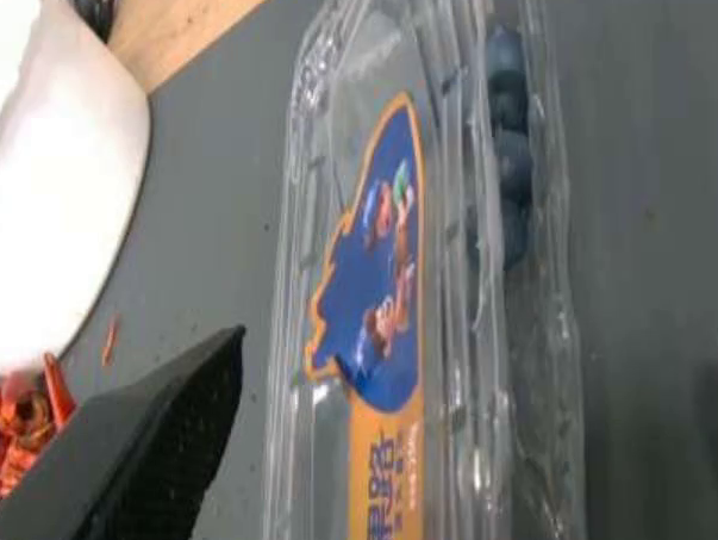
the surface at column 156, row 486 z distance from camera: 9 cm
camera depth of the surface at column 589, row 476: 14 cm
est. distance the surface at column 413, row 172 to the surface at column 197, row 194: 23 cm
the surface at column 413, row 172 camera range: 16 cm
viewer distance to the surface at column 624, row 212: 16 cm
estimated 3D distance, the surface at column 464, row 82 to the surface at column 156, row 486: 11 cm
front-most of the surface at column 197, row 194, the surface at column 701, row 161: the surface at column 701, row 161
camera-to-surface at column 464, row 82 distance: 16 cm
